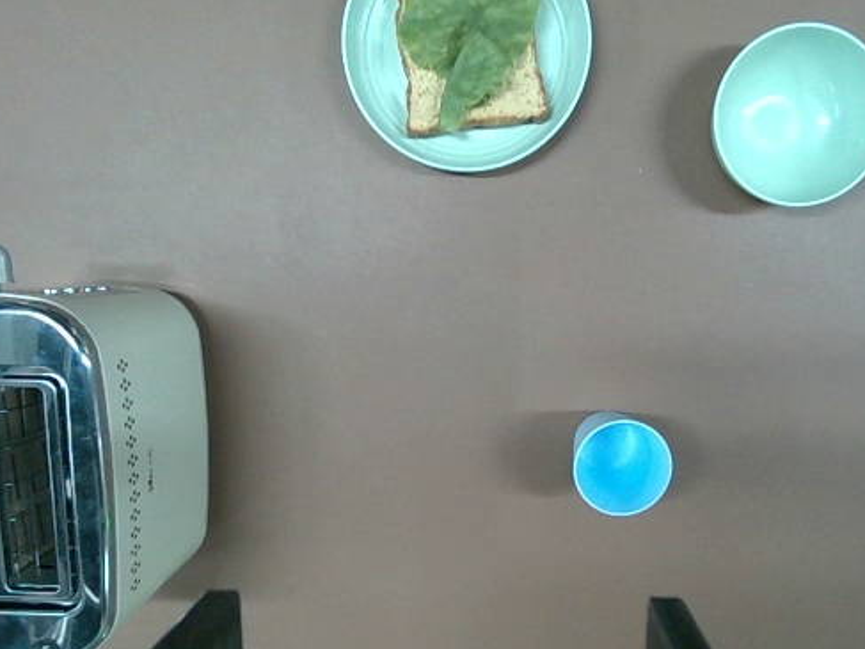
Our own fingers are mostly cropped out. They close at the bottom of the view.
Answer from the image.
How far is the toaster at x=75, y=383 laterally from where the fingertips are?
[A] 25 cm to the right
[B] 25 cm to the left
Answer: B
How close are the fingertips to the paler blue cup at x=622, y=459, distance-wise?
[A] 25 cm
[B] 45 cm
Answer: B
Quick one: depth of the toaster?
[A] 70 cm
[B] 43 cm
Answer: B
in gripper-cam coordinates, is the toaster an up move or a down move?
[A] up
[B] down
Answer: A
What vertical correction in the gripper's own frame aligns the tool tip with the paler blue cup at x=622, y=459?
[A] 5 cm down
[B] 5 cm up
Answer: A
